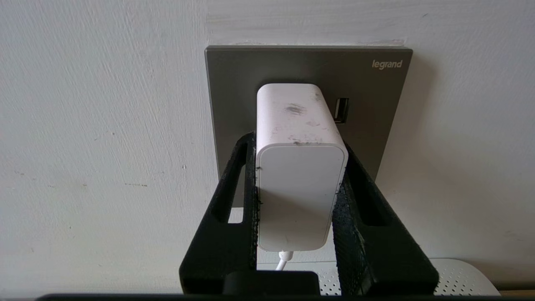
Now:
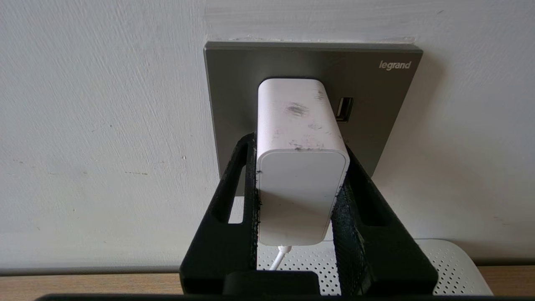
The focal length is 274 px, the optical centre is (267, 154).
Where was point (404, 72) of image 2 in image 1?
[397, 71]
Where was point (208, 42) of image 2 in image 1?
[209, 46]
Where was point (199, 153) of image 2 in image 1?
[200, 162]
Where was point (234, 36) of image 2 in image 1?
[234, 42]
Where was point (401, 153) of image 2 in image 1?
[402, 159]
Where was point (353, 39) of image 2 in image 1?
[345, 42]
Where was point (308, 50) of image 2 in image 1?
[303, 51]
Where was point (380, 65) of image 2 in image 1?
[373, 64]
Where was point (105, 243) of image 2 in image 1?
[100, 267]
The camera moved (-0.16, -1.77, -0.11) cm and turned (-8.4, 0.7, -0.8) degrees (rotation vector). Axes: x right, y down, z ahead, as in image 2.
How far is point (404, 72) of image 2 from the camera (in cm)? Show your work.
Match in image 1: (397, 71)
Lens distortion: small
Corrected for the turn = (397, 71) rotated by (8.4, -0.7, 0.8) degrees = (402, 27)
Shift in y = 27 - 72 = -45 px
Pixels from centre = 27 - 154 = -127 px
Depth = (focal length * move down - pixels from centre * move ahead) / shift = (274 * (-1.77) - (-127) * (-0.11)) / (-45) = (-484.98 - 13.97) / (-45) = -498.95 / (-45) = 11.1 cm
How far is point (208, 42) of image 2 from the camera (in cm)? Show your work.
Match in image 1: (209, 46)
Lens distortion: small
Corrected for the turn = (209, 46) rotated by (8.4, -0.7, 0.8) degrees = (203, -5)
Shift in y = -5 - 42 = -47 px
Pixels from centre = -5 - 154 = -159 px
Depth = (focal length * move down - pixels from centre * move ahead) / shift = (274 * (-1.77) - (-159) * (-0.11)) / (-47) = (-484.98 - 17.49) / (-47) = -502.47 / (-47) = 10.7 cm
